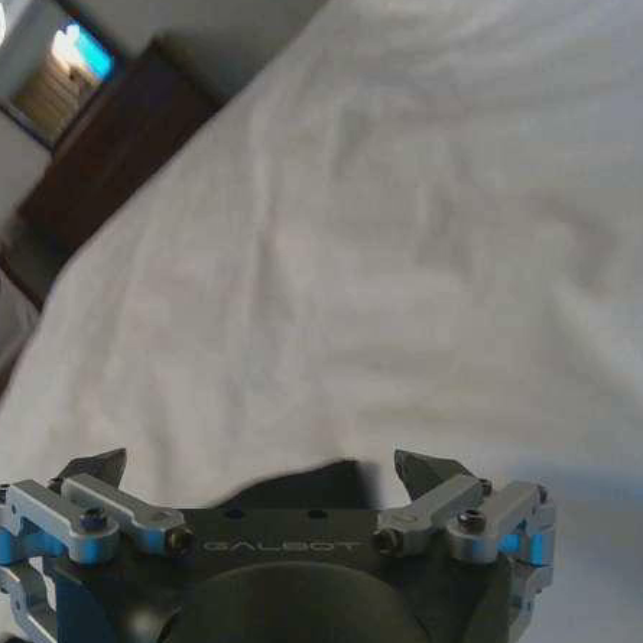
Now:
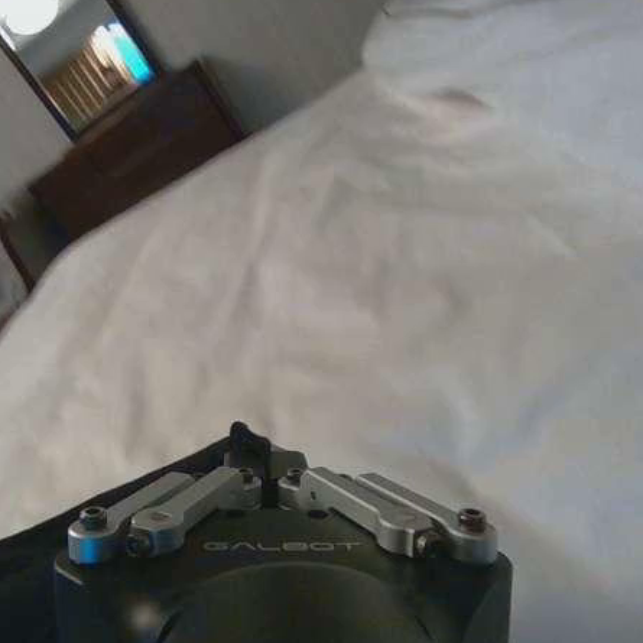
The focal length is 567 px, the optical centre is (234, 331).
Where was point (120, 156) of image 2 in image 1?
[102, 158]
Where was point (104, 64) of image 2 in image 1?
[69, 69]
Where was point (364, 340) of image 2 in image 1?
[449, 313]
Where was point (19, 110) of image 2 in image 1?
out of view
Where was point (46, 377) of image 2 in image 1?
[59, 423]
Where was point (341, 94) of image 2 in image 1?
[320, 25]
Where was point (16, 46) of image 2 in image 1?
out of view
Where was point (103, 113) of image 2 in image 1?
[74, 119]
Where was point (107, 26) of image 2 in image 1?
[64, 29]
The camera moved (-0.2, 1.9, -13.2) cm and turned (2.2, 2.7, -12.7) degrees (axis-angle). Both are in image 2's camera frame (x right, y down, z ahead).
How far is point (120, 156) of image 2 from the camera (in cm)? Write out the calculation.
In image 1: (102, 158)
Lens distortion: small
Without the rotation = (102, 158) rotated by (-2.2, -2.7, 12.7) degrees = (115, 152)
Parallax in x = 115 - 120 = -5 px, too small to triangulate
Depth by eye ≈ 294.4 cm
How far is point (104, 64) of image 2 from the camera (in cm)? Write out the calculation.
In image 1: (69, 69)
Lens distortion: small
Without the rotation = (69, 69) rotated by (-2.2, -2.7, 12.7) degrees = (102, 59)
Parallax in y = 59 - 64 = -5 px, too small to triangulate
Depth by eye ≈ 315.3 cm
